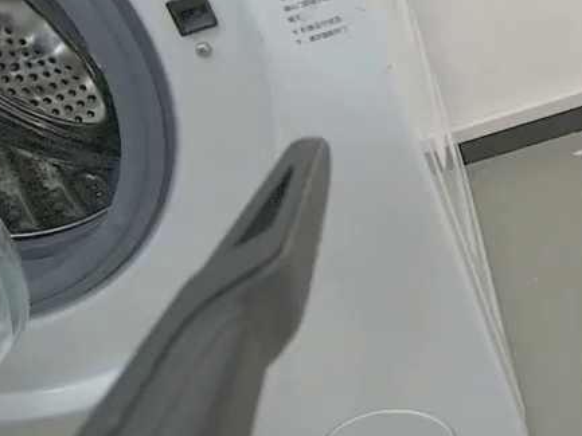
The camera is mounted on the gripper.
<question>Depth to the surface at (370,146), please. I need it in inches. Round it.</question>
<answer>16in from the camera.</answer>
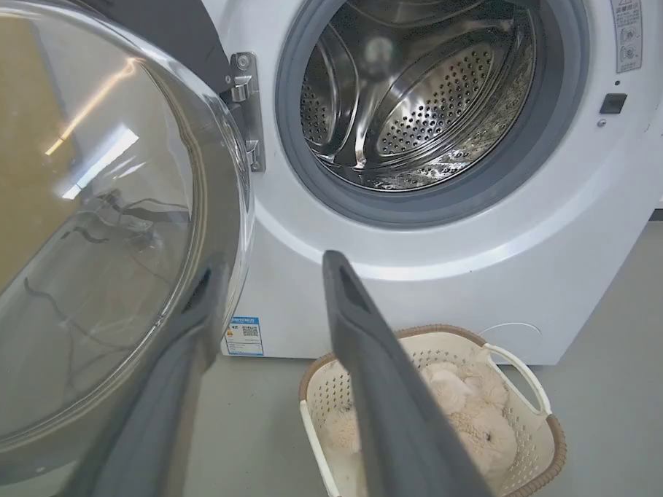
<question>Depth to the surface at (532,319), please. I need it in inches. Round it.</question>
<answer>24in from the camera.</answer>
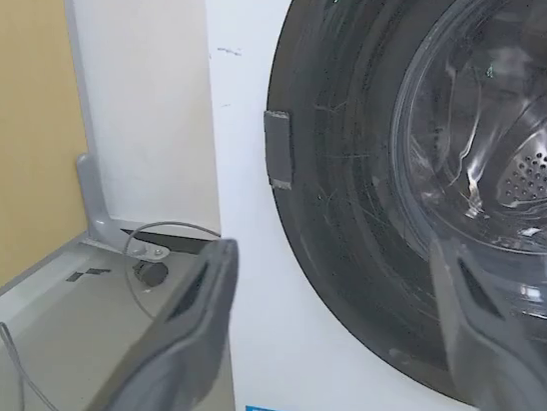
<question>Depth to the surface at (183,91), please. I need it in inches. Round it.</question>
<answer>41in from the camera.</answer>
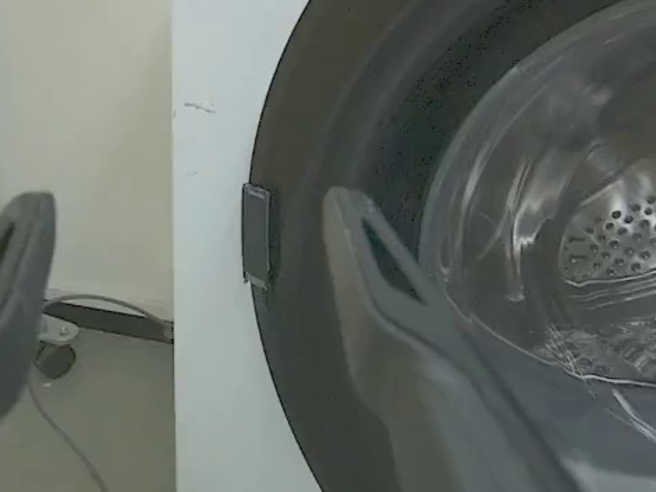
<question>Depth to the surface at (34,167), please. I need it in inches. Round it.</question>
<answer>42in from the camera.</answer>
